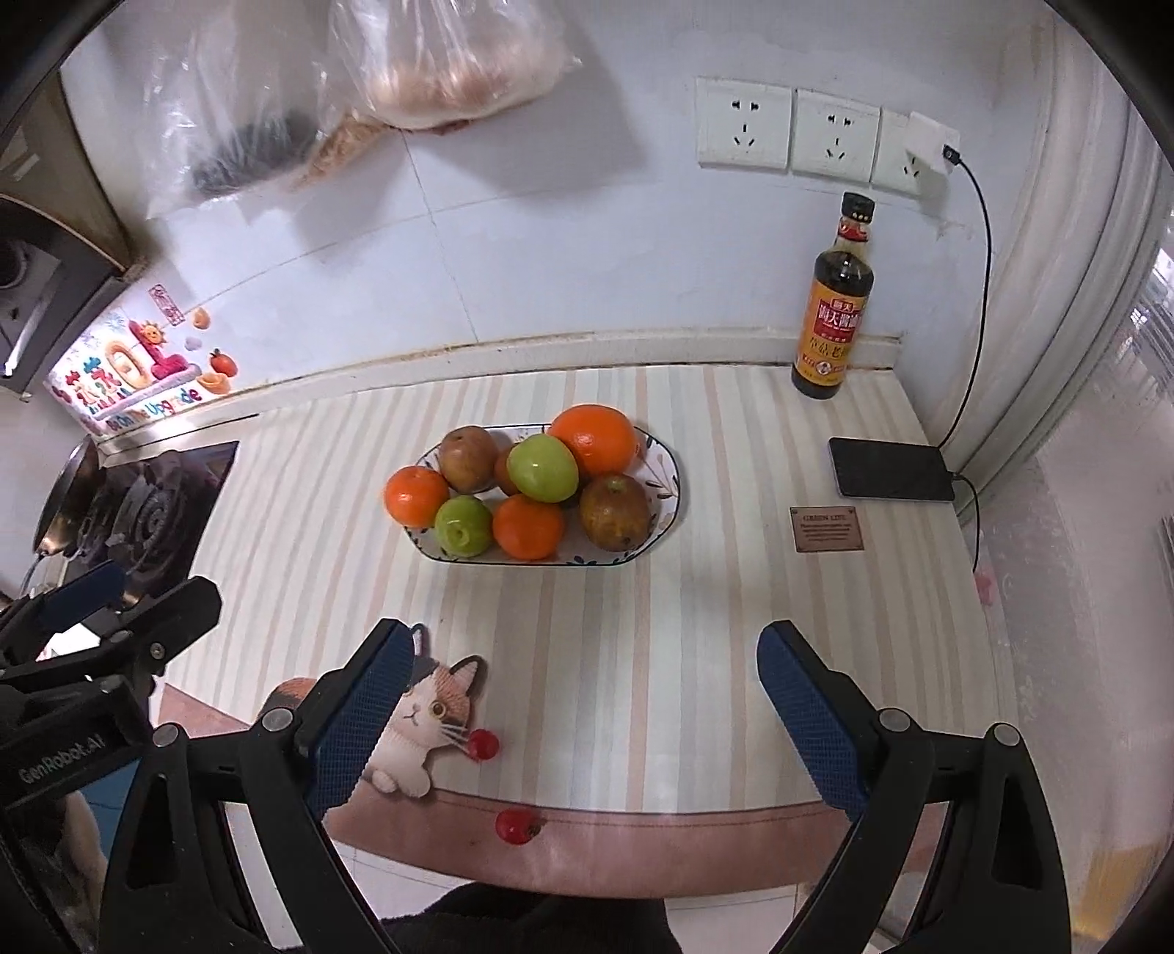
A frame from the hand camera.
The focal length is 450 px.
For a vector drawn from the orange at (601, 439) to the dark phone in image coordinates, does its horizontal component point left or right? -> Right
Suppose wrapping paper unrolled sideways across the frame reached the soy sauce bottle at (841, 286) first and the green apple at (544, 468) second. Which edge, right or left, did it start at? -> Right
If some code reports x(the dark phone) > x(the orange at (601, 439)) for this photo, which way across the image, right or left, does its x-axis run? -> Right
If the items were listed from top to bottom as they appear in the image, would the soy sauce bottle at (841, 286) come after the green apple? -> No
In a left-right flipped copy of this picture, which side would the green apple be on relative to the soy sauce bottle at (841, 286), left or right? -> Right
